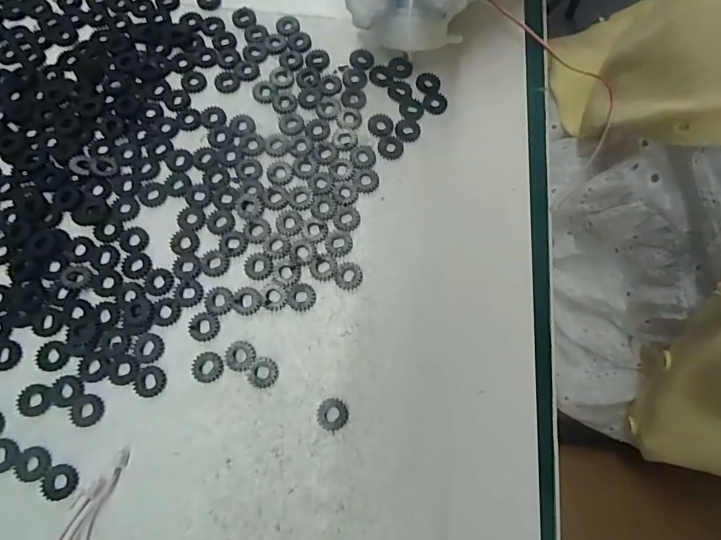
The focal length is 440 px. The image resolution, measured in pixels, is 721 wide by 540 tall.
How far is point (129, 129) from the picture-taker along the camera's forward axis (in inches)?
7.20

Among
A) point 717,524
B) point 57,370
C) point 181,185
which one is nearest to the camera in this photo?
point 57,370

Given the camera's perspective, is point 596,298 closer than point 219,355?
No

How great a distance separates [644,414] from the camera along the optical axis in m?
0.274

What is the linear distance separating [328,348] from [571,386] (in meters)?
0.216

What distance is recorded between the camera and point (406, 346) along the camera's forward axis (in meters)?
0.160

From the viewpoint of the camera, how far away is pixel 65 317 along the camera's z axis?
15.9 centimetres

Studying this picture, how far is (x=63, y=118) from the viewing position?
0.180 m

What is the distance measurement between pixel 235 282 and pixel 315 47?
4.51 inches

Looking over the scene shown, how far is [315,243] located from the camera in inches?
6.72

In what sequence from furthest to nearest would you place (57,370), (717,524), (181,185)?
(717,524) → (181,185) → (57,370)

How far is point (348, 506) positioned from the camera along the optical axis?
0.143m

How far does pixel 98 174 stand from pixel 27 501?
117 mm

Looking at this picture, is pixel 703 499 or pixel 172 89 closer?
pixel 172 89

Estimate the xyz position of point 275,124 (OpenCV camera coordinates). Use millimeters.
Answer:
(-36, -62, 187)

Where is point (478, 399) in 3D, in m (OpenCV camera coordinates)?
(0.042, 0.046, 0.155)

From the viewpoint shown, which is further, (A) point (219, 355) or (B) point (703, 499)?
(B) point (703, 499)

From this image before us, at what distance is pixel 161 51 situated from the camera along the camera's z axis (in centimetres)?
19.5

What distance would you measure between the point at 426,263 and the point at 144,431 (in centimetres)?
11.6

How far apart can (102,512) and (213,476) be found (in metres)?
0.035

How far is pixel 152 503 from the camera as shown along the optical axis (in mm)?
142

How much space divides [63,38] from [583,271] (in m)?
0.318

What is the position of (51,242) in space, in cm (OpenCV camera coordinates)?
(-11.6, -1.0, 16.5)
